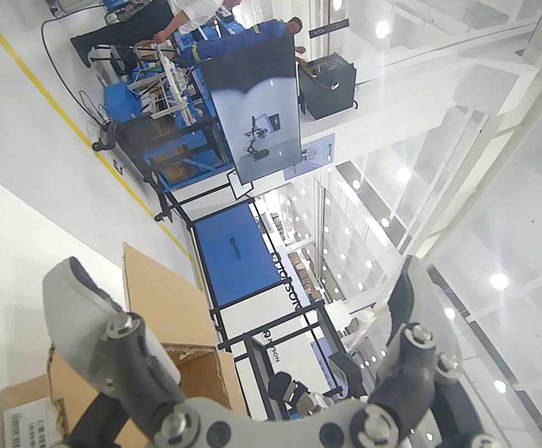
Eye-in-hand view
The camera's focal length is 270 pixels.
Give the depth of the surface at x=91, y=107 relative to the camera. I need it in m.
Answer: 2.46 meters
distance camera the surface at x=88, y=111
I need it in m.
Answer: 2.36 meters
For this photo, is the surface at x=71, y=47 or the surface at x=95, y=144 closer to the camera?
Answer: the surface at x=95, y=144
Need the farther of the surface at x=342, y=88 and the surface at x=335, y=306 from the camera.
Answer: the surface at x=335, y=306
How far apart, point to point, are the surface at x=95, y=144 and the surface at x=335, y=306 (m)?
Answer: 6.99 meters
The surface at x=88, y=111 to the surface at x=71, y=47, how far (m)?
Answer: 0.76 meters
What's the range from the camera to the surface at x=435, y=110 (m)?
Answer: 4.42 meters
Not the pixel distance, the real one: how far is the surface at x=91, y=107 from the surface at x=435, y=110 (m)?
Answer: 4.86 meters
